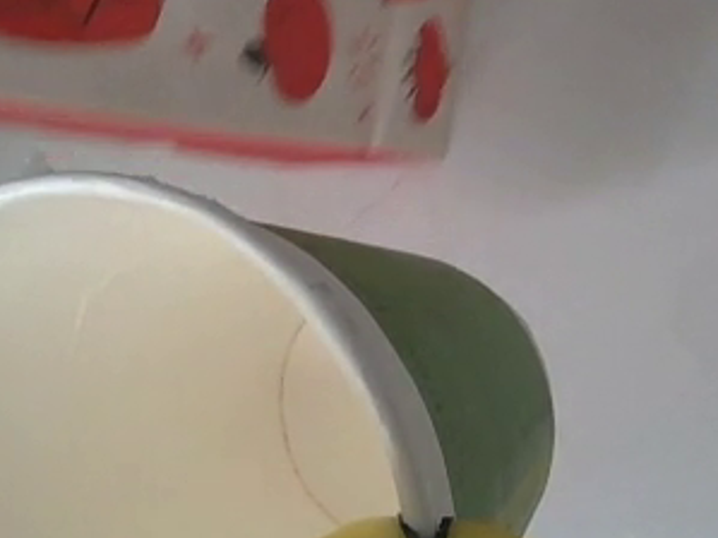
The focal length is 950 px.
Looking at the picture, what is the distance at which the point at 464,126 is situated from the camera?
0.363m

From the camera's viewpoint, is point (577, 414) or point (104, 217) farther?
point (577, 414)

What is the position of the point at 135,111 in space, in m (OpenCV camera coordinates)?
(-0.055, -0.039, 0.234)

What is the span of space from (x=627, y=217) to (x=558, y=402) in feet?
0.238

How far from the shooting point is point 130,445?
0.166 meters

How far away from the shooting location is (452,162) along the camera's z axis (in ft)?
1.202

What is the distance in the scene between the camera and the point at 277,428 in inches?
7.78

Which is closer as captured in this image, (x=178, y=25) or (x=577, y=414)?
(x=178, y=25)

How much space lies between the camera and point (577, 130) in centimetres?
33.7

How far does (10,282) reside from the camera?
0.428ft

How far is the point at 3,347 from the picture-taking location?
13.9 centimetres

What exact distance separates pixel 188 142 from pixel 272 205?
157 millimetres

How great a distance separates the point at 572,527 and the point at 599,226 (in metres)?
0.110

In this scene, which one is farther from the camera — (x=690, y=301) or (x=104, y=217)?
(x=690, y=301)

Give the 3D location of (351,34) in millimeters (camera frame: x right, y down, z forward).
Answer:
(-2, -75, 300)

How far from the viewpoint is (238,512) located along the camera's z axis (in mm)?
183

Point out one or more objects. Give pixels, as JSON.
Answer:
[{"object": "takeout coffee", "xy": [467, 354]}]

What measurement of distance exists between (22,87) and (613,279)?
0.211 meters
